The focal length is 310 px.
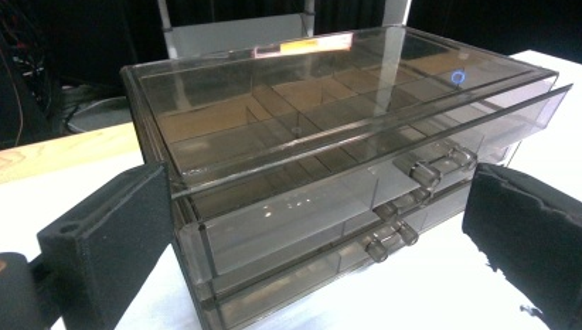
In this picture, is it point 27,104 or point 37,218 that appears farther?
point 27,104

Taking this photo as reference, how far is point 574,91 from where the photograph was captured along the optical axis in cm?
40.7

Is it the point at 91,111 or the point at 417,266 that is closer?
the point at 417,266

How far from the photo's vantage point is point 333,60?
21.9 centimetres

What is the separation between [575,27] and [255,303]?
3.793 feet

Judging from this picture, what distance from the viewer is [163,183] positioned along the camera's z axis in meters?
0.080

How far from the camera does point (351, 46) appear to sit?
0.238 m

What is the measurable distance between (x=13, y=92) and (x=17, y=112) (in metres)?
0.068

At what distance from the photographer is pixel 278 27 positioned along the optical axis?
168.3 cm

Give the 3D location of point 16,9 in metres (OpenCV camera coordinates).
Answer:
(-1.197, -0.679, 1.323)

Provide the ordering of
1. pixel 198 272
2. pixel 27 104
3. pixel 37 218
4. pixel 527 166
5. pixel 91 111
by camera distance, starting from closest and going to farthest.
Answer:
1. pixel 198 272
2. pixel 37 218
3. pixel 527 166
4. pixel 27 104
5. pixel 91 111

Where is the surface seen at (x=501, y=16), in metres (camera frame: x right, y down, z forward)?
(0.725, -0.511, 1.049)

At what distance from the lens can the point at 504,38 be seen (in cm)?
104.7

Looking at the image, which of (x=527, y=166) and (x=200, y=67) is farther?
(x=527, y=166)

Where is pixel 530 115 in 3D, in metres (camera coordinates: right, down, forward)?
(0.142, -0.030, 0.182)

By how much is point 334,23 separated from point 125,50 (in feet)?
4.919

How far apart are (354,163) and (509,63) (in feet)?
0.486

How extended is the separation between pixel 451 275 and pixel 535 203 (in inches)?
5.99

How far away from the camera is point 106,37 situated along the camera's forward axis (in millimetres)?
1346

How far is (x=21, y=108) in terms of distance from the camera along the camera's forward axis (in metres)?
1.036

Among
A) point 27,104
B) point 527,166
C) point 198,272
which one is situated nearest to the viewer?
point 198,272

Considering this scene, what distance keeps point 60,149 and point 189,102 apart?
24.6cm

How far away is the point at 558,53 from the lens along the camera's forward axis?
0.891 m
